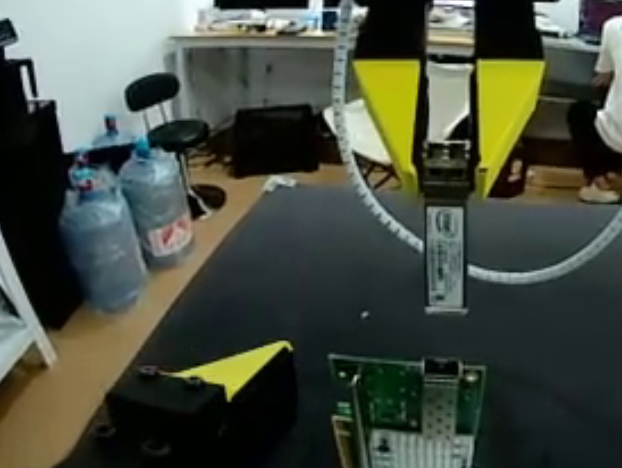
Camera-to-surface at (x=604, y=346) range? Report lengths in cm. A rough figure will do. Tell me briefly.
Around 35 centimeters.
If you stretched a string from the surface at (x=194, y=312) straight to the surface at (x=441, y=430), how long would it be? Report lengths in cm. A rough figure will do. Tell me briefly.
Roughly 31 centimeters.
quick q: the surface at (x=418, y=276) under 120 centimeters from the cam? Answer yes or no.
Yes
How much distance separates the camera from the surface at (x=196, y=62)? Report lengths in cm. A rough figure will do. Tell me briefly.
280 centimeters from the camera.
